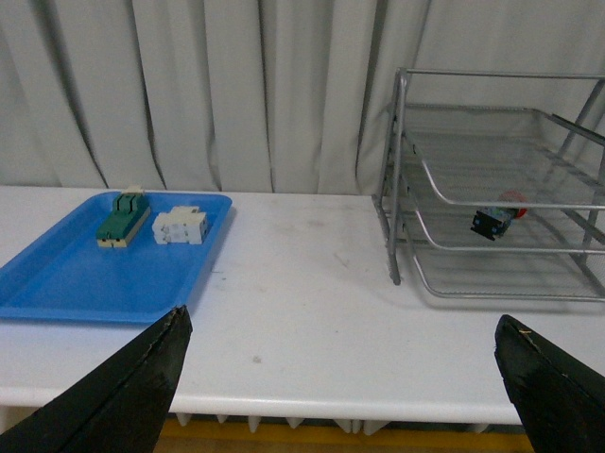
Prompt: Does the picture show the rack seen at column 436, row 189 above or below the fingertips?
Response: above

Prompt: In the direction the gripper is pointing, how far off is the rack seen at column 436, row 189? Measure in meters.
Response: 0.292

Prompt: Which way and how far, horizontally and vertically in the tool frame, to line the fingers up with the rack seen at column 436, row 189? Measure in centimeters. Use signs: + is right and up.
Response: [13.4, -9.1]

